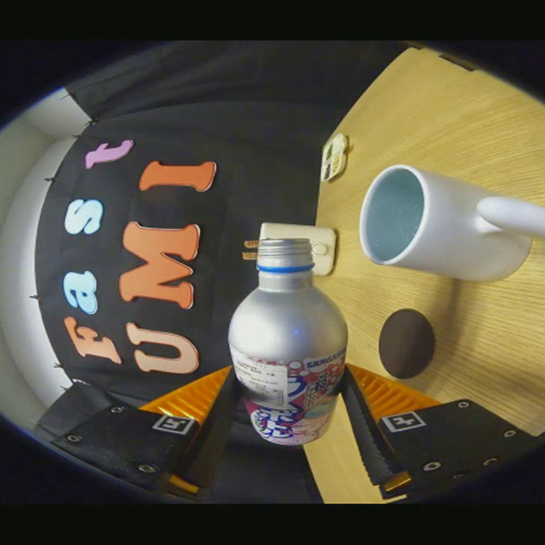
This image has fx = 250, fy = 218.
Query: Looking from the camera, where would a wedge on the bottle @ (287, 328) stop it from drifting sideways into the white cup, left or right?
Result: Right
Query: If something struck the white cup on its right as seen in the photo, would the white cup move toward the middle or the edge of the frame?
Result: The middle
